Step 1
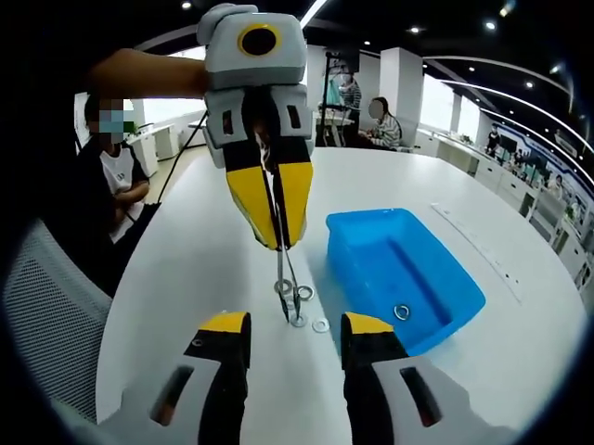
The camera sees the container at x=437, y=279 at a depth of 7 in.
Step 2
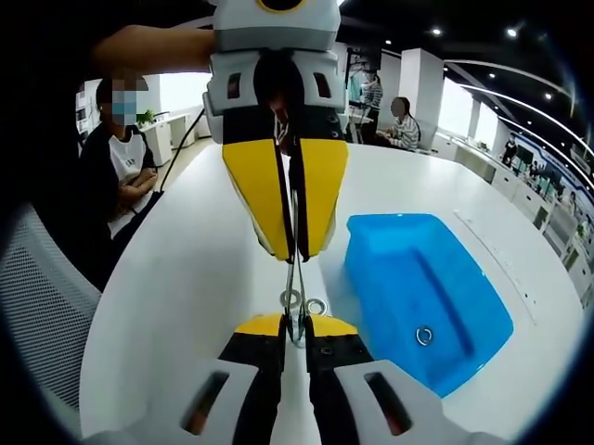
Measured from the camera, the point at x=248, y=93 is 3 in away.
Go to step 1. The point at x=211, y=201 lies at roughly 14 in from the camera.
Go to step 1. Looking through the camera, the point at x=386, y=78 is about 117 in away.
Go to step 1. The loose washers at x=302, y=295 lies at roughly 8 in from the camera.
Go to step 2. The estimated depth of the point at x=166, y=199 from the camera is 12 in.
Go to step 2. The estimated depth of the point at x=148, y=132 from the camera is 84 in.
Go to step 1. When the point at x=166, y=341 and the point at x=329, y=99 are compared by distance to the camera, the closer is the point at x=166, y=341.
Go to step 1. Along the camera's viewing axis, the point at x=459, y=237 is 11 in out.
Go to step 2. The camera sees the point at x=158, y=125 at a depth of 86 in.
